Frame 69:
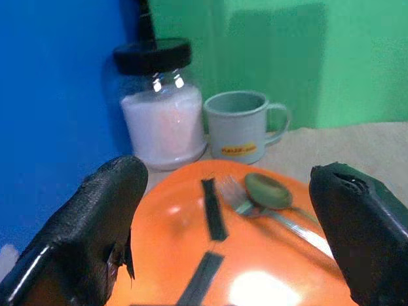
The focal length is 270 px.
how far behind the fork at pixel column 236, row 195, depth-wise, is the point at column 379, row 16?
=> 5.0 centimetres
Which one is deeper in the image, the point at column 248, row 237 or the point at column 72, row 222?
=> the point at column 248, row 237
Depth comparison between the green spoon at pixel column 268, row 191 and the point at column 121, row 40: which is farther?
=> the point at column 121, row 40
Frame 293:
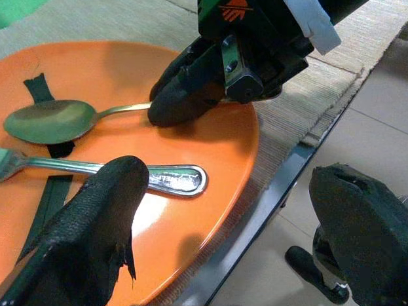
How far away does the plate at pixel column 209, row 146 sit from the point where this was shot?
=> 17.2 centimetres
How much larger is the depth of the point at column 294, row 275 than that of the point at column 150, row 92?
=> 55.9 centimetres
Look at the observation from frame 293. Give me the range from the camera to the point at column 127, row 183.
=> 8.2 centimetres
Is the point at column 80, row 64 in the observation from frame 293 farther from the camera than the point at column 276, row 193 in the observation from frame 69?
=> no
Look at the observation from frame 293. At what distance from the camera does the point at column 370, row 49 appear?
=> 21.8 centimetres
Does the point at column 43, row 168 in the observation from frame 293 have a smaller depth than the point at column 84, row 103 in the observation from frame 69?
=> yes
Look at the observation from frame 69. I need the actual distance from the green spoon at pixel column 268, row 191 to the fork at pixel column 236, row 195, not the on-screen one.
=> 3.7 centimetres
